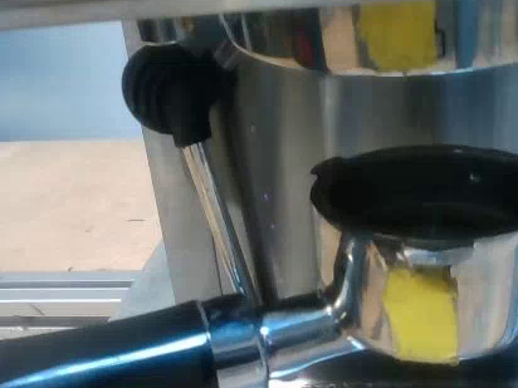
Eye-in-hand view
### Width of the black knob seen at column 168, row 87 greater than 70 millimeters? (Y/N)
N

